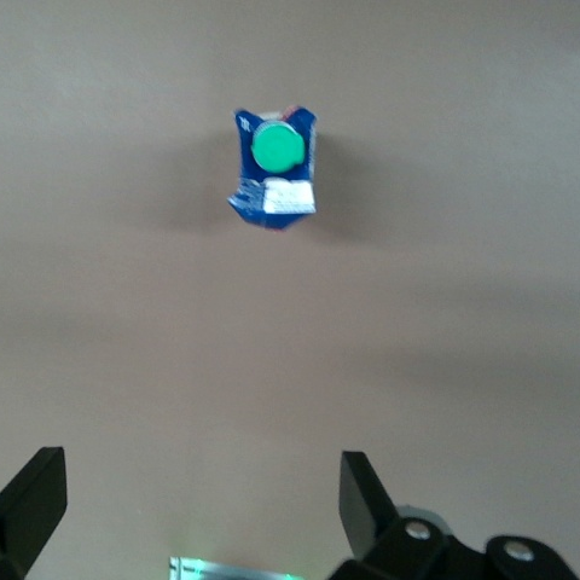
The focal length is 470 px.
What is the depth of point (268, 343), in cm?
56.9
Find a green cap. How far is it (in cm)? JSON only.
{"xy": [277, 148], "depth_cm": 32.0}
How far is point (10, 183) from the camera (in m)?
0.555
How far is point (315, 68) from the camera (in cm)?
48.1
